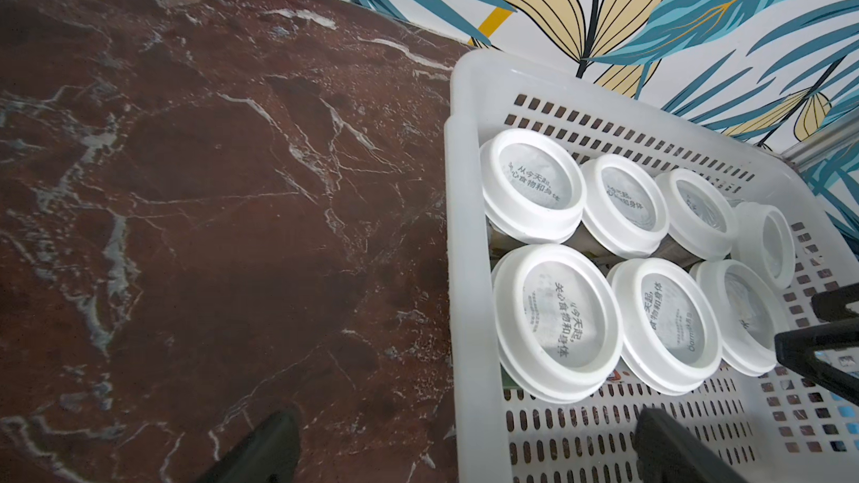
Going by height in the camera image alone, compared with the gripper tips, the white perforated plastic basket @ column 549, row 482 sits lower.
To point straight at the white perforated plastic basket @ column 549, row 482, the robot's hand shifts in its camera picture down.
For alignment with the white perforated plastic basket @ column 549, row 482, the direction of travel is right.
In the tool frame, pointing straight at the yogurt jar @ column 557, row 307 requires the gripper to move down.
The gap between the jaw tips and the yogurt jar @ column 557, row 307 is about 0.097m.
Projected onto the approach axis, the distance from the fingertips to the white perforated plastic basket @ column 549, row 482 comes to 0.059m.
